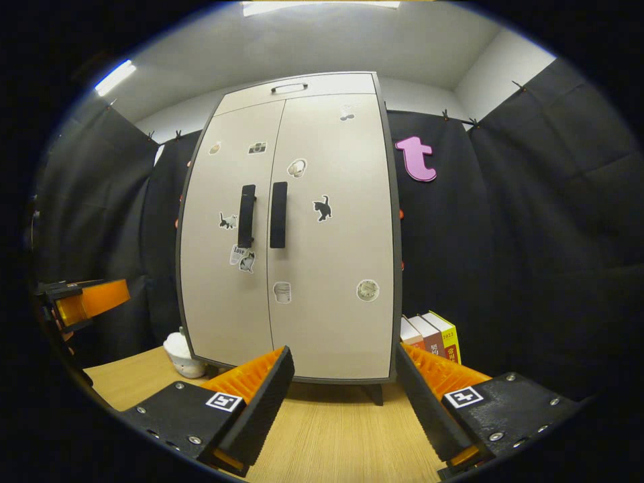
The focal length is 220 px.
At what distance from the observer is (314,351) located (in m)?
0.41

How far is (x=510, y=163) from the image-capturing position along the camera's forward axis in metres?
0.68

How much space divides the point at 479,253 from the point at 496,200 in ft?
1.10

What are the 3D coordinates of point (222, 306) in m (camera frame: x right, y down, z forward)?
(-0.238, 0.171, 0.446)

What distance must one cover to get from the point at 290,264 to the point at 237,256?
0.13 meters

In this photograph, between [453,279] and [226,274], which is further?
[453,279]

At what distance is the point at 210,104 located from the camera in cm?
136.2

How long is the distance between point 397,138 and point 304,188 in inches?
33.10

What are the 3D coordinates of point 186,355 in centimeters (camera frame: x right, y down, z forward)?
(-47.6, 43.1, 52.0)

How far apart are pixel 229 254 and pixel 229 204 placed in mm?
131

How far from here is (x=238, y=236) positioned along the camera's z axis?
0.40 meters

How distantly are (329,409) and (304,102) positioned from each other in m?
0.96

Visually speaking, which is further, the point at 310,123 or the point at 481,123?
the point at 481,123

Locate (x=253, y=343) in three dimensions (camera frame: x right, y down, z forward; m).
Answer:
(-0.163, 0.264, 0.429)

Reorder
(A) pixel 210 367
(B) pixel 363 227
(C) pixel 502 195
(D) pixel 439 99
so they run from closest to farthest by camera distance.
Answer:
(B) pixel 363 227 → (A) pixel 210 367 → (C) pixel 502 195 → (D) pixel 439 99

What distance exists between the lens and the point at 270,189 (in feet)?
1.48

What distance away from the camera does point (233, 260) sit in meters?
0.45

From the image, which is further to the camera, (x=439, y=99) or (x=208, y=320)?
(x=439, y=99)

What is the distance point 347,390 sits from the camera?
50.1 centimetres

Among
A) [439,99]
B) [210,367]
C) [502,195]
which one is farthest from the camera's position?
[439,99]

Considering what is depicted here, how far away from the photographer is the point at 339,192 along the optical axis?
0.43m

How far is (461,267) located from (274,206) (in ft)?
2.92

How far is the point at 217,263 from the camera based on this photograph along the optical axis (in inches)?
17.92
